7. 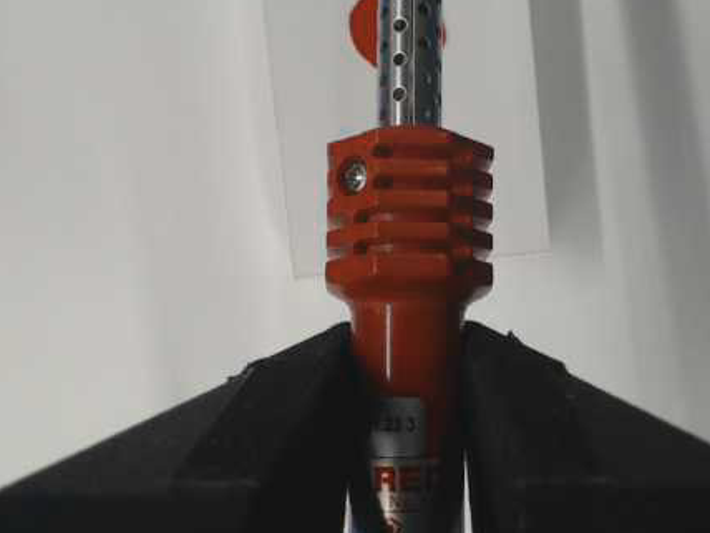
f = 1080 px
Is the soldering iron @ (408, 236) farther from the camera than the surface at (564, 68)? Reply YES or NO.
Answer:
NO
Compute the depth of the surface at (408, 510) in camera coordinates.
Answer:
14.4 centimetres
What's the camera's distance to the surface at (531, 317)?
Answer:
25.3 centimetres
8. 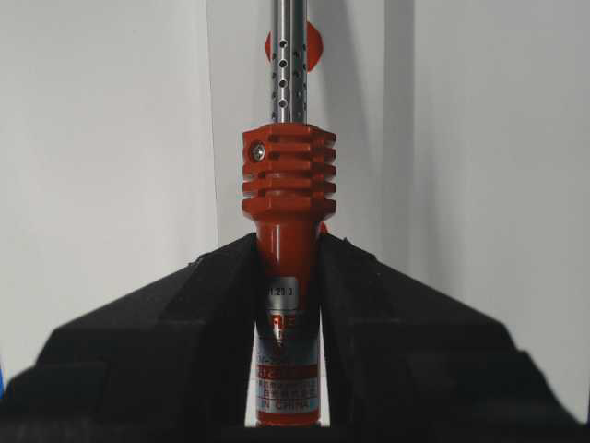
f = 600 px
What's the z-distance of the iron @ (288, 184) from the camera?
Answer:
14.5 centimetres
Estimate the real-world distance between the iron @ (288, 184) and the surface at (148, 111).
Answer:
9.1 centimetres
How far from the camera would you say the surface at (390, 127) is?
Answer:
21.9 centimetres
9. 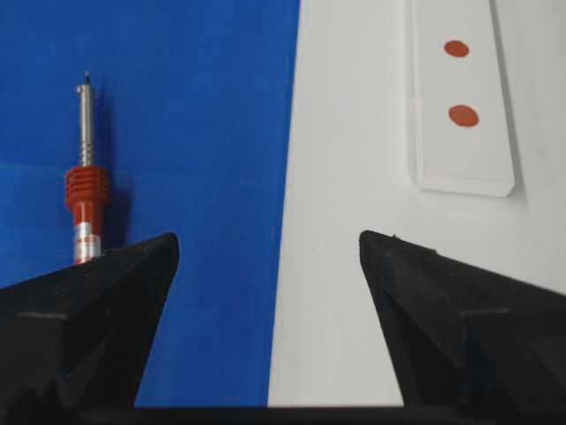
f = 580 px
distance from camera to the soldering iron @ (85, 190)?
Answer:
34.0 centimetres
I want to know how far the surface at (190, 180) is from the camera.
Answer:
36.6 centimetres
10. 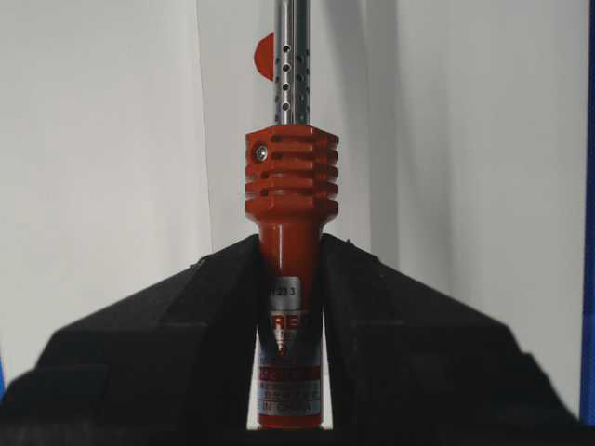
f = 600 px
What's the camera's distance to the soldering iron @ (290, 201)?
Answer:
14.5 centimetres
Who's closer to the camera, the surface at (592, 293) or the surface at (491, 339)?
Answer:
the surface at (491, 339)
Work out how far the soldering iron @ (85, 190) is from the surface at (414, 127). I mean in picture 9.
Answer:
21.6 centimetres
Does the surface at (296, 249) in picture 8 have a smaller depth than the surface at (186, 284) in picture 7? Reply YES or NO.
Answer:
YES
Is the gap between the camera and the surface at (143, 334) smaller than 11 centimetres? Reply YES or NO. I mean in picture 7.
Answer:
NO
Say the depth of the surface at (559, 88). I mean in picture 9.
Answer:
40.2 centimetres
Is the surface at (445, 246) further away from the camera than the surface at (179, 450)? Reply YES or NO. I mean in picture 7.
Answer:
YES
